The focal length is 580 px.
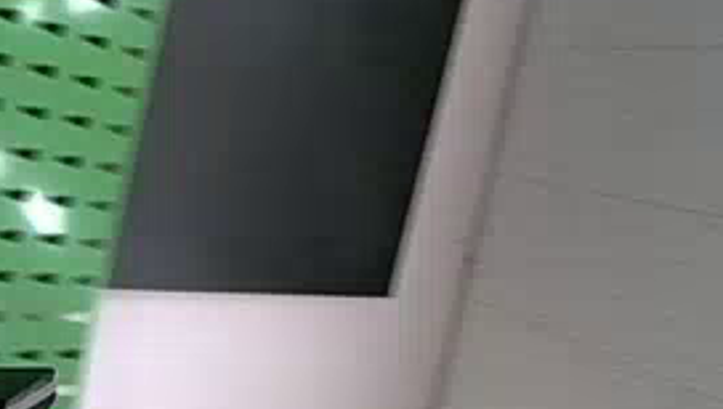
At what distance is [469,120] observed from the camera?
126.8cm

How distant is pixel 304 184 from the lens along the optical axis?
0.986 metres

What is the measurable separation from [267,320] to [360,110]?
0.408m

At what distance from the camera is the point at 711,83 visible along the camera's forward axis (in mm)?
1038

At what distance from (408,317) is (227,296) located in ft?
1.491

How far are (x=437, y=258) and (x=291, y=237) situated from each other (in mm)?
423

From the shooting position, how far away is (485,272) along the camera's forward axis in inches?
52.56

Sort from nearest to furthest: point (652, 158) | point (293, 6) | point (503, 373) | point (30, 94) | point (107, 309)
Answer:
point (30, 94)
point (107, 309)
point (293, 6)
point (652, 158)
point (503, 373)

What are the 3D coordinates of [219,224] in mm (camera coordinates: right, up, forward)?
(-224, -31, 893)

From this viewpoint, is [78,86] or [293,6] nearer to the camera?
[78,86]

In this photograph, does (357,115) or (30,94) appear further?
(357,115)

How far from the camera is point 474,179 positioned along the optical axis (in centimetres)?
132.2

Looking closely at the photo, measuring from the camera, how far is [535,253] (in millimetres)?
1248

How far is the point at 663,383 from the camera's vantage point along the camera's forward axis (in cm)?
103.9

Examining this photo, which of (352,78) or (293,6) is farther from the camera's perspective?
(352,78)

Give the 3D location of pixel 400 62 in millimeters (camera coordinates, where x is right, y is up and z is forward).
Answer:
(70, 265, 1063)

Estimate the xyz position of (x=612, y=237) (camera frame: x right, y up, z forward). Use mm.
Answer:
(479, -63, 1133)

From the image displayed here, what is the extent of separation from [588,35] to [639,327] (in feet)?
1.954

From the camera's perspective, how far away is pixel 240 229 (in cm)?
91.9

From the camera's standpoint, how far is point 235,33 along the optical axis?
33.27 inches

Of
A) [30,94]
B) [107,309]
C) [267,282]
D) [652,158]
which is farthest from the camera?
[652,158]

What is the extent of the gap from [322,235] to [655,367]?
0.630m

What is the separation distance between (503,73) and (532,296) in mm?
499
